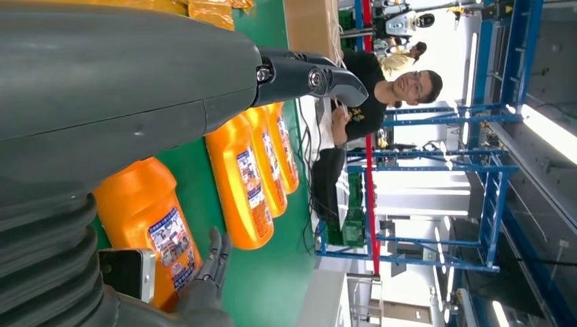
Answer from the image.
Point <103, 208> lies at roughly 28 centimetres from the camera.
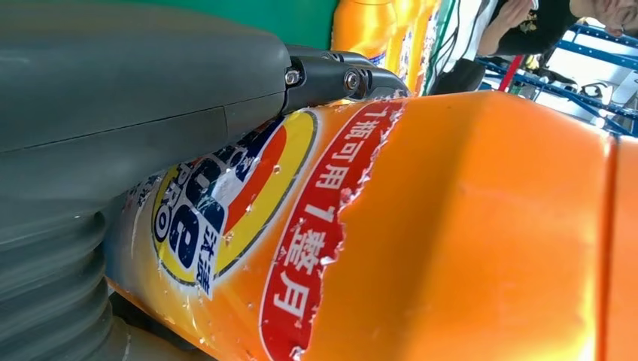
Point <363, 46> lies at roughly 38 centimetres from the camera.
